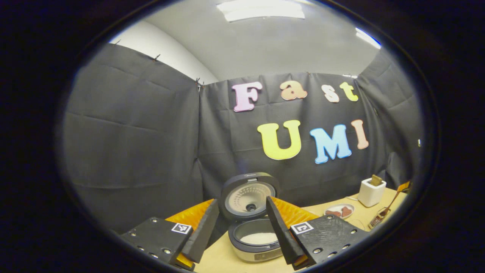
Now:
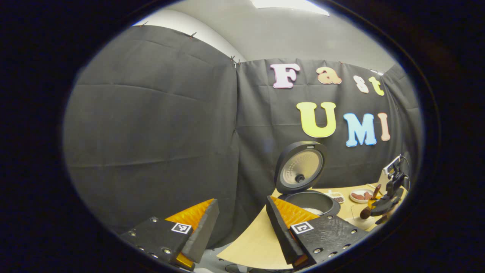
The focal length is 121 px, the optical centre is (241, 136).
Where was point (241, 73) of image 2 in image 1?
[203, 98]
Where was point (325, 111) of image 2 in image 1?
[288, 130]
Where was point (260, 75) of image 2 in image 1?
[221, 98]
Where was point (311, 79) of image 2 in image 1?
[274, 96]
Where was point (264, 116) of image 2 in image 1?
[224, 142]
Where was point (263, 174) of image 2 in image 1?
hidden
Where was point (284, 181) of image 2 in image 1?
[235, 211]
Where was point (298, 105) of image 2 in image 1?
[259, 128]
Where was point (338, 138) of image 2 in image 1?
[305, 157]
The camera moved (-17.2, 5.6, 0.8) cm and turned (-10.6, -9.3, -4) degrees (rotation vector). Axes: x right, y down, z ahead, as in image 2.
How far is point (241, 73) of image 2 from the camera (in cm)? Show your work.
Match in image 1: (203, 98)
Lens distortion: too large to triangulate
Depth ≈ 116.8 cm
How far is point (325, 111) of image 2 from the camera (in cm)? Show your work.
Match in image 1: (288, 130)
Lens distortion: too large to triangulate
Depth ≈ 83.5 cm
